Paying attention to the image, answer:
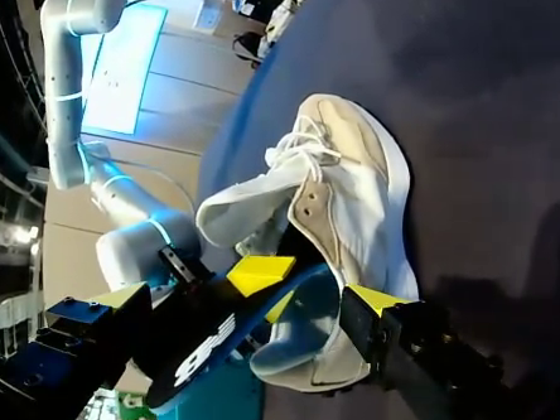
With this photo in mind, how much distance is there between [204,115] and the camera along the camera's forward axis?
233.9 centimetres

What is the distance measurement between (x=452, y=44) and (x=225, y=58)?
287.0cm

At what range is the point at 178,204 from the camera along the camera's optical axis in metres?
2.101

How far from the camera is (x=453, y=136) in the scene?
17.6cm

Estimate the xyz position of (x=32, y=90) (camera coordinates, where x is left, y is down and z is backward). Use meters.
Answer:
(5.171, -2.452, -3.335)

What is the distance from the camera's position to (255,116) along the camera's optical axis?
1.910 feet

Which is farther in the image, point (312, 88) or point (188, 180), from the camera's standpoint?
point (188, 180)

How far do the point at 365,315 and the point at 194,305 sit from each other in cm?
13.8

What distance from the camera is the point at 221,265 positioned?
25.36 inches

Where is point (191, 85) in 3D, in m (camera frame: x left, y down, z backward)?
(0.849, -1.216, -2.291)

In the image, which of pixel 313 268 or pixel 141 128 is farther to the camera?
pixel 141 128

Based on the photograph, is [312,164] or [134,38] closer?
[312,164]

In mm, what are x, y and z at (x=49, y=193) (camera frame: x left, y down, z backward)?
(1891, -93, -1600)

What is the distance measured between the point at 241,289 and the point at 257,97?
527mm

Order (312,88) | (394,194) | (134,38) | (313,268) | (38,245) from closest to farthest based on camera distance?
(313,268) < (394,194) < (312,88) < (134,38) < (38,245)

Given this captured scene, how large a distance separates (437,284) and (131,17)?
2.312 m

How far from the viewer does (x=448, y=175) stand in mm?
180

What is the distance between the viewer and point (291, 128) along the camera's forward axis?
42.2 cm

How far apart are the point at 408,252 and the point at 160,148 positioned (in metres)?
2.280

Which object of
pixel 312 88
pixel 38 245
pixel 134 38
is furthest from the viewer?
pixel 38 245

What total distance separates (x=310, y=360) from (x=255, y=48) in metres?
2.897

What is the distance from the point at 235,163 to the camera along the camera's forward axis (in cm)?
66.4

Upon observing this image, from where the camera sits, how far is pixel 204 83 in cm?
236.6
